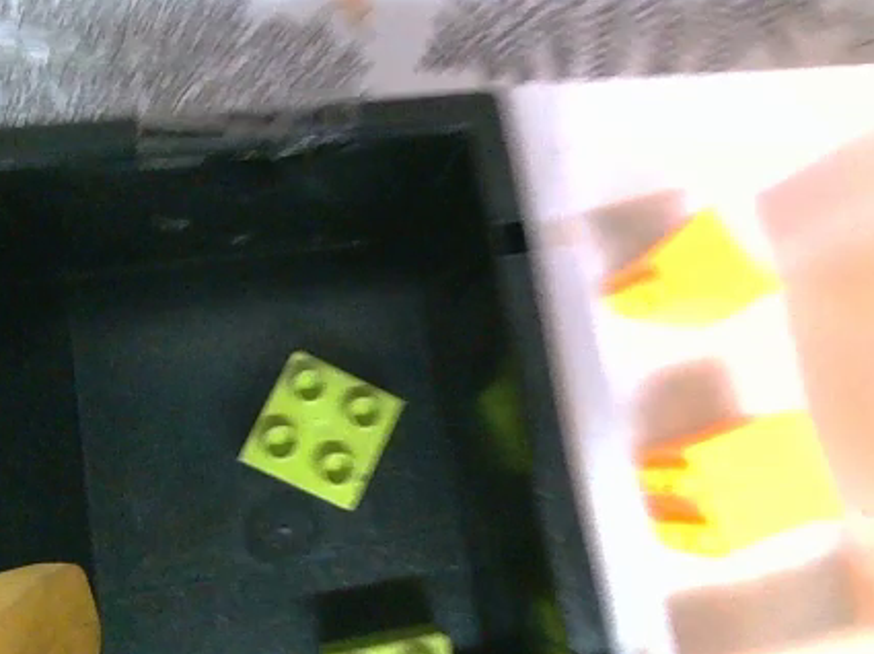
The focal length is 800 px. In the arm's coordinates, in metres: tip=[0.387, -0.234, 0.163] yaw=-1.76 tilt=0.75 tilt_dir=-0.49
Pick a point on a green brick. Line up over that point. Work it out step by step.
Green brick: at (323, 426)
Going straight down, the gripper lands at: (357, 552)
Offset right in the image: about -0.012 m
Offset up in the image: about 0.033 m
Image right, in the arm's axes = (cos(yaw), sin(yaw)) = (cos(-1.76), sin(-1.76)) = (-0.188, -0.982)
Image up, in the arm's axes = (-sin(yaw), cos(yaw)) = (0.982, -0.188)
Move = offset right * image right + offset up * image up = -0.012 * (-0.188, -0.982) + 0.033 * (0.982, -0.188) = (0.035, 0.006) m
Target = tip + move = (0.387, -0.234) + (0.035, 0.006) = (0.422, -0.228) m
Distance to move = sqrt(0.035^2 + 0.006^2) = 0.036 m
Lined up before the move (within 0.02 m)? 0.036 >= 0.02, so no
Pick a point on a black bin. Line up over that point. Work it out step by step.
Black bin: at (118, 280)
Going straight down, the gripper lands at: (357, 552)
Offset right in the image: about -0.068 m
Offset up in the image: about 0.074 m
Image right, in the arm's axes = (cos(yaw), sin(yaw)) = (cos(-1.76), sin(-1.76)) = (-0.188, -0.982)
Image up, in the arm's axes = (-sin(yaw), cos(yaw)) = (0.982, -0.188)
Move = offset right * image right + offset up * image up = -0.068 * (-0.188, -0.982) + 0.074 * (0.982, -0.188) = (0.085, 0.053) m
Target = tip + move = (0.387, -0.234) + (0.085, 0.053) = (0.472, -0.181) m
Distance to move = sqrt(0.085^2 + 0.053^2) = 0.100 m
Lined up before the move (within 0.02 m)? 0.100 >= 0.02, so no
